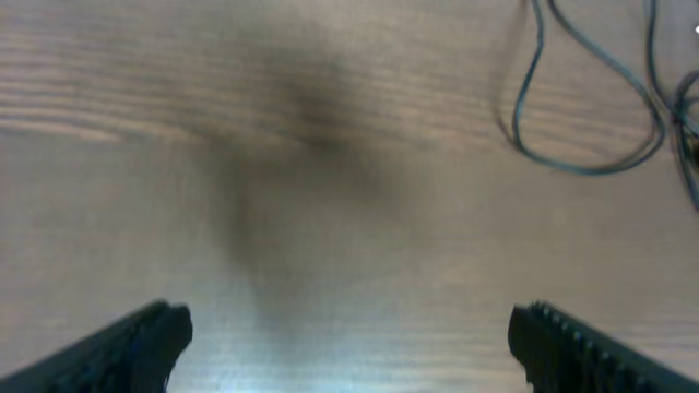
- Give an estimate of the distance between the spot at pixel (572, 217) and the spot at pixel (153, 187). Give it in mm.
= 337
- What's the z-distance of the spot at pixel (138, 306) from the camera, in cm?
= 23.1
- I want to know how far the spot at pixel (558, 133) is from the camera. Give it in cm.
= 32.2
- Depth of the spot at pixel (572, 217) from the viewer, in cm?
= 30.5
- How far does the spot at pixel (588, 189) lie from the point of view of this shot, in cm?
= 31.4
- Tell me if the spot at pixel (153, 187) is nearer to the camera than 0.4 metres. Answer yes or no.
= yes
